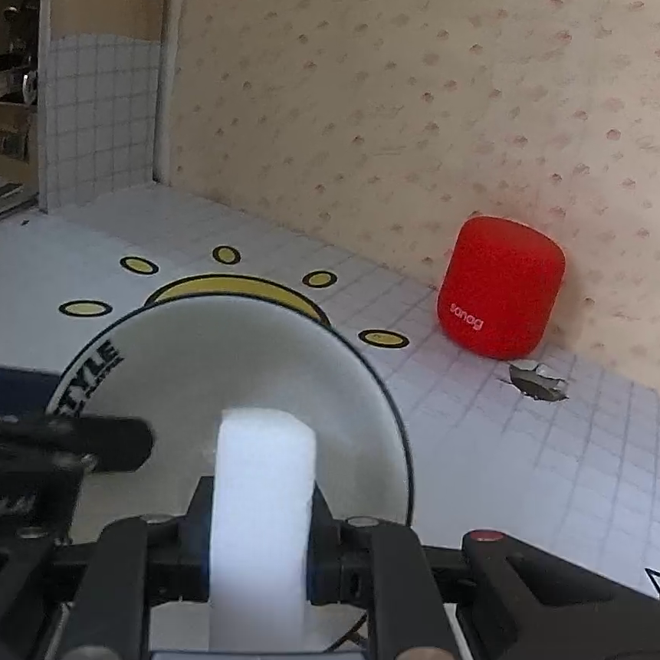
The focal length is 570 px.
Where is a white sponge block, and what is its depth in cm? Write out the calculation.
Pixel: (264, 451)
Edge pixels: (212, 528), (308, 533)
Apparent size = sqrt((308 - 212)**2 + (533 - 528)**2) = 96 px
Actual size ~ 1.7 cm
Distance from the camera = focal length * actual size / apparent size = 570 * 1.7 / 96 = 10.1 cm
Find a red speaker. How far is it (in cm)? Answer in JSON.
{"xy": [507, 271], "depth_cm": 33.4}
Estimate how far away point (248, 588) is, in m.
0.09
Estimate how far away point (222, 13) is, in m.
0.44
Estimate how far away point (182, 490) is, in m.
0.18
